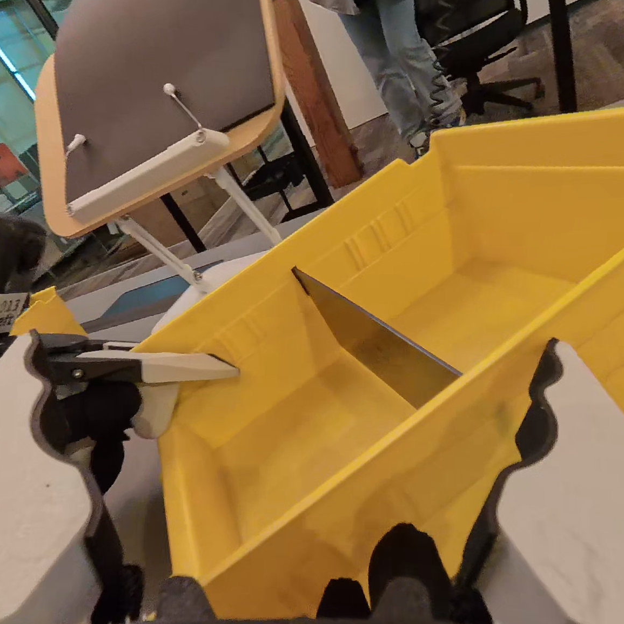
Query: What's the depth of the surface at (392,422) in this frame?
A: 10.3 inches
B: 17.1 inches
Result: A: 10.3 inches
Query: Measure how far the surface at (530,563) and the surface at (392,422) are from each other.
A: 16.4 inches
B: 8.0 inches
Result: B: 8.0 inches
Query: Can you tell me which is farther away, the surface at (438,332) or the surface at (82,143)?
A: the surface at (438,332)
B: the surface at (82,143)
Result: B: the surface at (82,143)
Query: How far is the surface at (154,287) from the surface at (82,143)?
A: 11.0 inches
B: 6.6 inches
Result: A: 11.0 inches
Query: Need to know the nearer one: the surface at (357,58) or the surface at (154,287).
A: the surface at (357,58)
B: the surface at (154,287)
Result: B: the surface at (154,287)
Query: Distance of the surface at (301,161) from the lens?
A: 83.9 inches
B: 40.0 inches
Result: A: 83.9 inches
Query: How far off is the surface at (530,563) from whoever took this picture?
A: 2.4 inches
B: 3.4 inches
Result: A: 2.4 inches
